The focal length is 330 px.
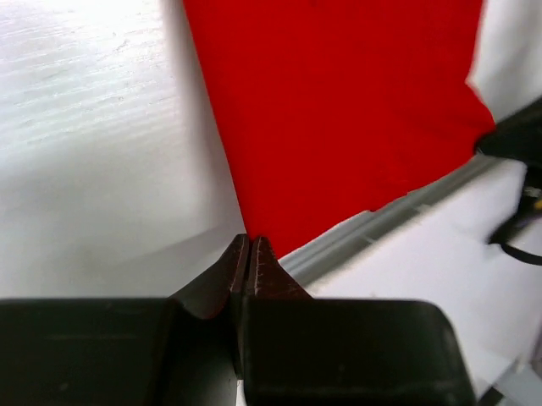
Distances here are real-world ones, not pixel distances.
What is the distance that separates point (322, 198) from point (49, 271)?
0.471ft

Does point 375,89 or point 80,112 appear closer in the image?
point 80,112

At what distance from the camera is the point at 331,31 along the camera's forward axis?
0.16m

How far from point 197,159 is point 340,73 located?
0.293 feet

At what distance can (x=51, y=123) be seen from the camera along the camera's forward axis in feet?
0.39

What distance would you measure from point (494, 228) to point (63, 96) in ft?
1.33

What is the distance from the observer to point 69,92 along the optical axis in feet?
0.39

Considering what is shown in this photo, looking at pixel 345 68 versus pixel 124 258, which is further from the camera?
pixel 345 68

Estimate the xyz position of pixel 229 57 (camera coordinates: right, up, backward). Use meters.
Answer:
(-0.015, 0.063, -0.141)

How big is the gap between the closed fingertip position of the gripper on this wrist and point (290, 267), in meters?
0.08

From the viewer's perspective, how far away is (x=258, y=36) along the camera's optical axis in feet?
0.47

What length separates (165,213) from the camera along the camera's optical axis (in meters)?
0.16

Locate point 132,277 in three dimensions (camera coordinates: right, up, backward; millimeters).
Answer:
(-64, -35, -160)

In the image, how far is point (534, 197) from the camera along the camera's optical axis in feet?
1.20

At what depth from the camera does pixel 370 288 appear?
270 mm

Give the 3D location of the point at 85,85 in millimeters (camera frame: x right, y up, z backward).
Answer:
(-66, 44, -121)

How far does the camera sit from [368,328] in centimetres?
3.2

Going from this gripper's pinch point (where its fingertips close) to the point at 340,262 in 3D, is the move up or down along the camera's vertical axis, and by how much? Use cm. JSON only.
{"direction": "down", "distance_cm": 2.4}

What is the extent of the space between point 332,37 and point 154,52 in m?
0.09

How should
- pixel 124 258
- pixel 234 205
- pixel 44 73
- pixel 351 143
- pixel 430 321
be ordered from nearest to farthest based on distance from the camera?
pixel 430 321 < pixel 44 73 < pixel 124 258 < pixel 234 205 < pixel 351 143

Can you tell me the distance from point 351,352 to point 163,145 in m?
0.13

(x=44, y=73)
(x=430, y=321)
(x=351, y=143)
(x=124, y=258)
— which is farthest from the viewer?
(x=351, y=143)

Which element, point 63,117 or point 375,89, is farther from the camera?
point 375,89

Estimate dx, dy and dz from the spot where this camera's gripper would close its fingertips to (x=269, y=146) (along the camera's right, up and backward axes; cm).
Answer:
(0.8, 4.7, -1.9)

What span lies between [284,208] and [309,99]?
0.195ft

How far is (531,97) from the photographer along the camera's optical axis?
0.983 ft

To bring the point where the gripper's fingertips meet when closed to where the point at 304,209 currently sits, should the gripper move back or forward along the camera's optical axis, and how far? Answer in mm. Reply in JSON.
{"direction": "forward", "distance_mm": 45}
